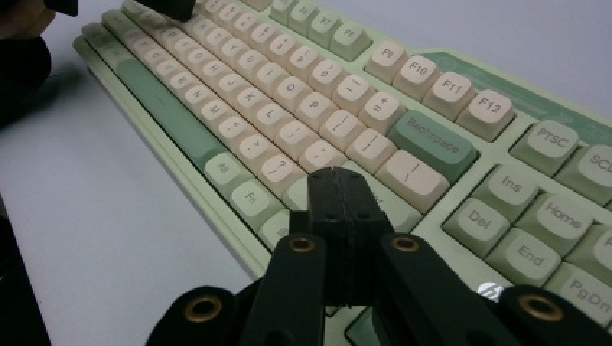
Estimate depth: the spot at <130, 61>. Round it. Answer in a sentence. Answer: From the lens, the spot at <130, 61> is about 22 cm away.
How far does the camera sit from the spot at <508, 274>? Round it. Answer in a sentence. Answer: In camera coordinates, the spot at <508, 274> has a depth of 11 cm.
What's the depth to the spot at <191, 113>? Round it. Answer in a sentence. Answer: From the lens, the spot at <191, 113> is about 19 cm away.
From the camera, how far is the spot at <354, 105>? Round it. Tell me briefly. Answer: The scene depth at the spot at <354, 105> is 16 cm.
Is the spot at <518, 227> nearer to the point the photo was taken from than the spot at <264, 153>? True or false? Answer: true
Determine the distance from the spot at <235, 231> to the spot at <264, 153>. Round it. Answer in a sentence. Answer: The real-world distance between the spot at <235, 231> and the spot at <264, 153> is approximately 4 cm.
